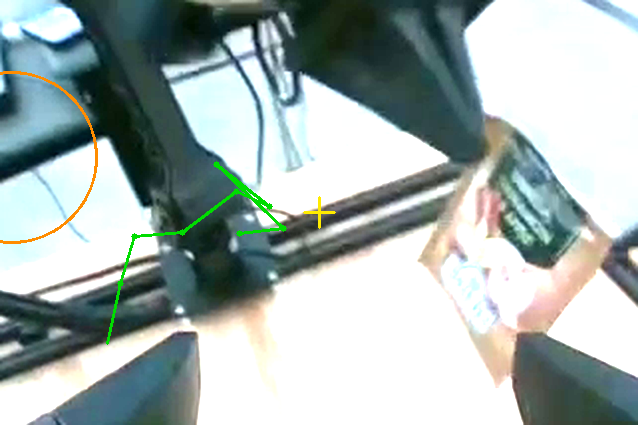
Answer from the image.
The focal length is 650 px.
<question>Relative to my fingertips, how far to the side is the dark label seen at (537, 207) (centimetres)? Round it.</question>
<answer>right by 7 cm</answer>
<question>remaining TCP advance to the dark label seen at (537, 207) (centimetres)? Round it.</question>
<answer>around 11 cm</answer>
